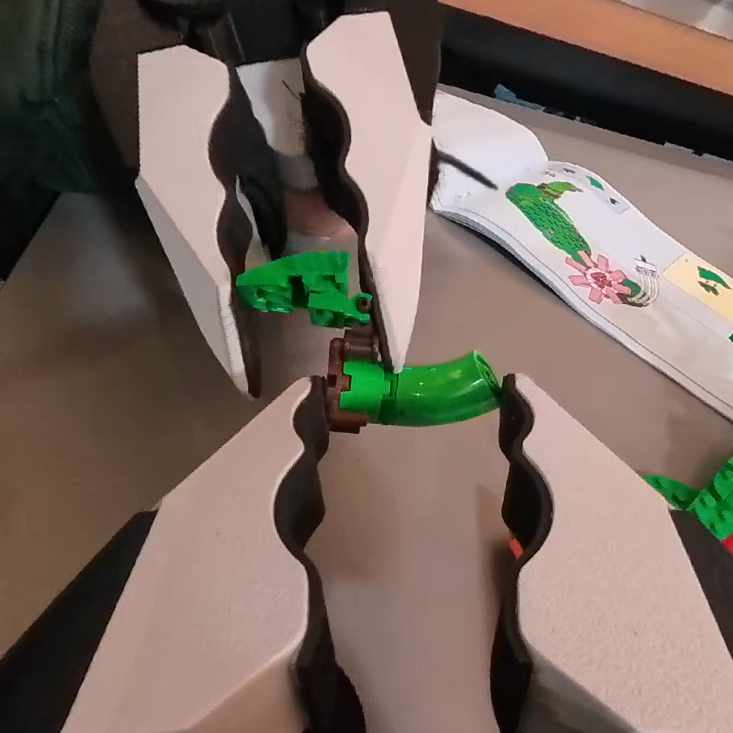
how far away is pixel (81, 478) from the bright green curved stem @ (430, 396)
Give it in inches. It's about 4.3 inches.
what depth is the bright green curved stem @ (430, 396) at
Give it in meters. The camera is 0.144 meters from the bright green curved stem @ (430, 396).
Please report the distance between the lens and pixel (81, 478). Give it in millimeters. 183 millimeters or so.
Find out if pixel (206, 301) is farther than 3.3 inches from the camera yes
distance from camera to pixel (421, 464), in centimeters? About 21.1 centimeters.
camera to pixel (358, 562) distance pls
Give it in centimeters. Looks like 17.9 centimeters.
